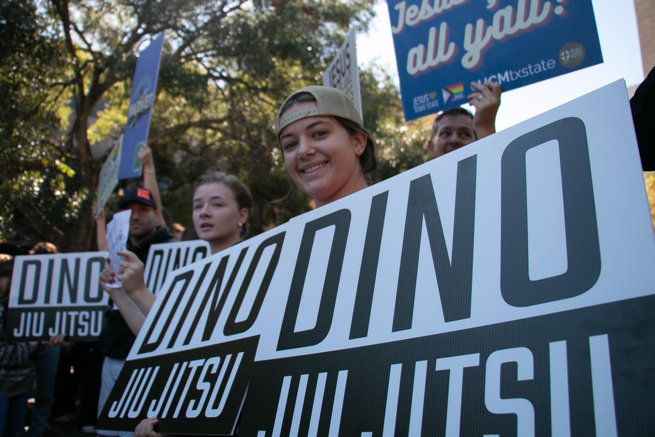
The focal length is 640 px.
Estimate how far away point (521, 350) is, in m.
1.096
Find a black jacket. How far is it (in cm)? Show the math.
Position in the image: (115, 322)
Endpoints: (109, 356), (160, 226)
Span in the image = sqrt((160 - 109)**2 + (356 - 226)**2) = 140 px
Actual span ~ 45.9 cm
Distance from the camera = focal length * actual span / span in the image = 640 * 45.9 / 140 = 209.8 cm
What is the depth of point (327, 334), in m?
1.260
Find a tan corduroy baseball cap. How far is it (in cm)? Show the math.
Position in the image: (321, 108)
Endpoints: (278, 112), (352, 103)
Span in the image = sqrt((352 - 278)**2 + (112 - 103)**2) = 75 px
Actual span ~ 18.2 cm
Distance from the camera = focal length * actual span / span in the image = 640 * 18.2 / 75 = 155.3 cm
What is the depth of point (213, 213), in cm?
202.1
